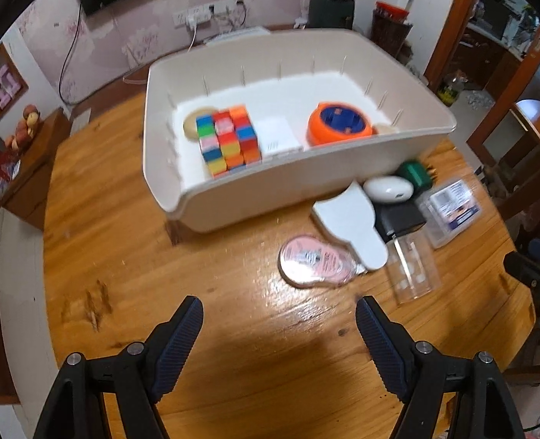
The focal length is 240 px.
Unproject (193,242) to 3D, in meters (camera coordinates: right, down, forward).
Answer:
(-0.076, 0.022, 0.228)

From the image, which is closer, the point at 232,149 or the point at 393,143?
the point at 393,143

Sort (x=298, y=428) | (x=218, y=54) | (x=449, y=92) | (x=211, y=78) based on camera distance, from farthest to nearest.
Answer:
(x=449, y=92), (x=211, y=78), (x=218, y=54), (x=298, y=428)

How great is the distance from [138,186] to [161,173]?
93 millimetres

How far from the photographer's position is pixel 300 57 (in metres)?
0.308

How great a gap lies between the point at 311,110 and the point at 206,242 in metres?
0.224

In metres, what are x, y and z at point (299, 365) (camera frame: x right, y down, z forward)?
(0.025, 0.126, 0.177)

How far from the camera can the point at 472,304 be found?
185mm

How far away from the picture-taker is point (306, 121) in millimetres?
291

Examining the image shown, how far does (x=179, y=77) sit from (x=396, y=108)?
305mm

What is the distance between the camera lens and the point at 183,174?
0.260 meters

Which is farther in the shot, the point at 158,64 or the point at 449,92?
the point at 449,92

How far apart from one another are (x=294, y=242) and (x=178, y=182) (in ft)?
0.473

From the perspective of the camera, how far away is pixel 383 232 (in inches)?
8.04

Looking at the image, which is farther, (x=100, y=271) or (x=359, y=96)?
(x=359, y=96)

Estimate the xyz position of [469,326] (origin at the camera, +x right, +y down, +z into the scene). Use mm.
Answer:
(226, 116, 175)

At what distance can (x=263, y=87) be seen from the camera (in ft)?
1.071

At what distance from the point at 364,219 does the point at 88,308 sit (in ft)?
1.029

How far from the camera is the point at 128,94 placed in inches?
33.02

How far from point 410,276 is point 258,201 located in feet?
0.547

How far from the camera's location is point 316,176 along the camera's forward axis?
195 millimetres

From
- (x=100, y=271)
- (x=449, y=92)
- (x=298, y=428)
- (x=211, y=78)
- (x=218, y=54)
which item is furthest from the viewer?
(x=449, y=92)

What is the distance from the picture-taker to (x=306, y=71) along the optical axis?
33.4cm
